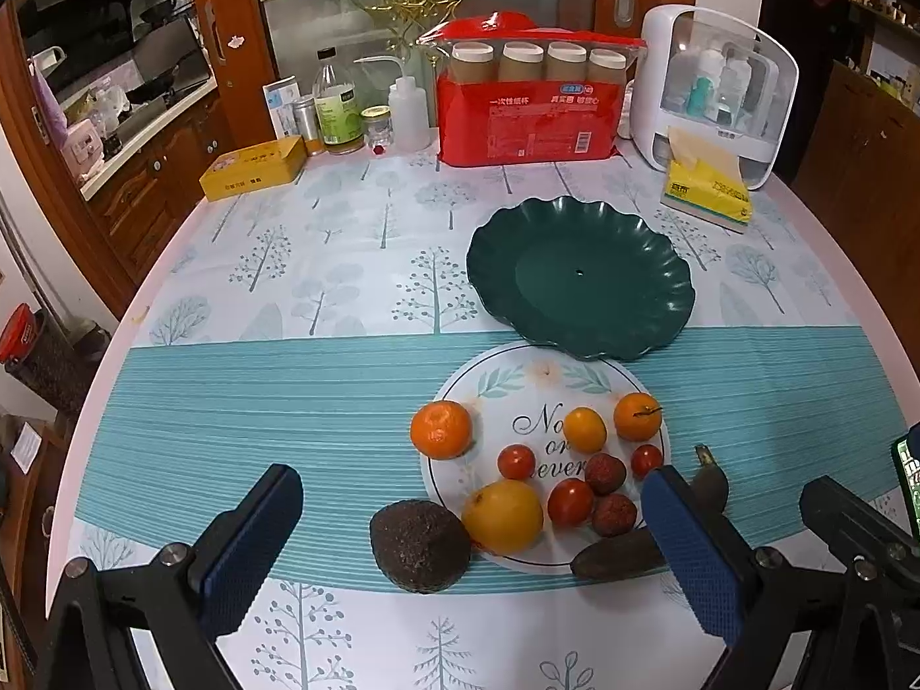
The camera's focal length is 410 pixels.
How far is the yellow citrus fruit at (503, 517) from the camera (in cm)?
26.1
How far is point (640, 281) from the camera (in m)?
0.41
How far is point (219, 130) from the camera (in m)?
1.53
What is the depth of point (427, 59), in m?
0.61
